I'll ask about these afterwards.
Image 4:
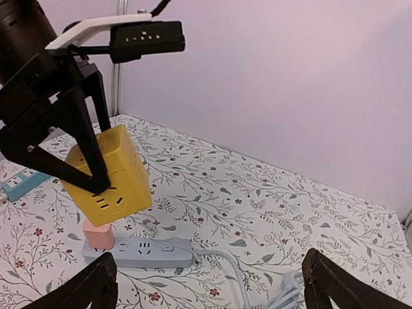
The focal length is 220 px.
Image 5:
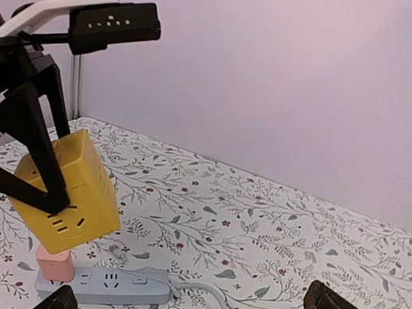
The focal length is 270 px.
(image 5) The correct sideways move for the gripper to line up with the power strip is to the left.
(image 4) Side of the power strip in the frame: left.
